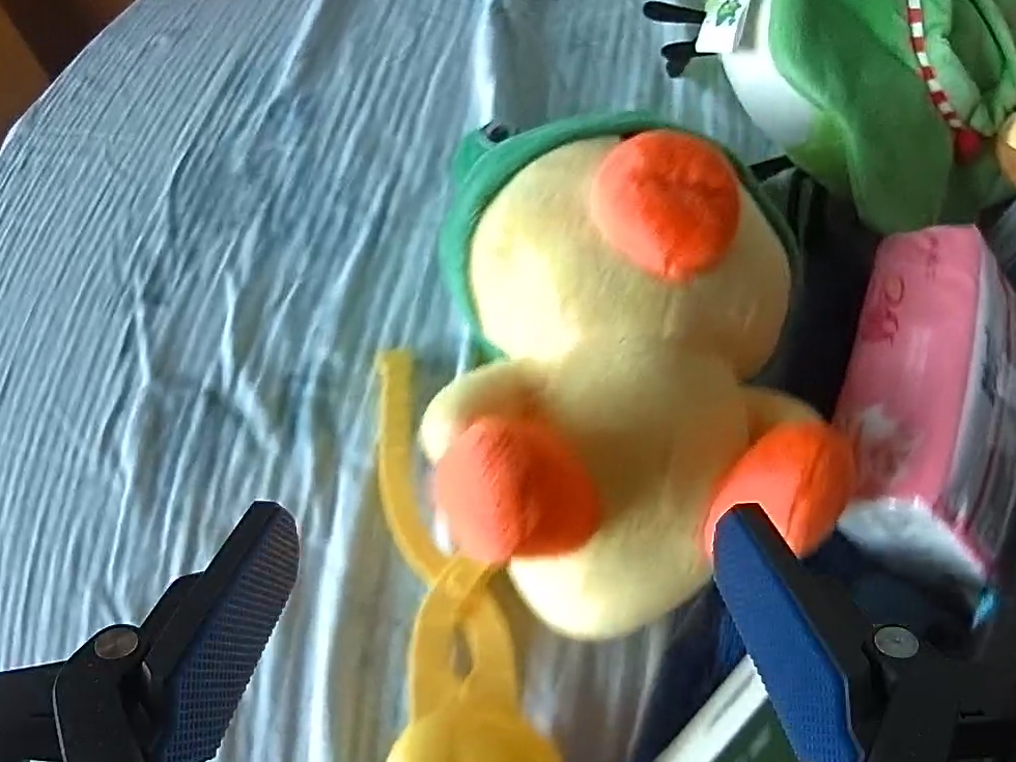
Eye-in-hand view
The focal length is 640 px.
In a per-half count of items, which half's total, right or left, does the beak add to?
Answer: right
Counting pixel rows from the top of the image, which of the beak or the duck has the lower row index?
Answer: the beak
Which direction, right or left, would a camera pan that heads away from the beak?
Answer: left
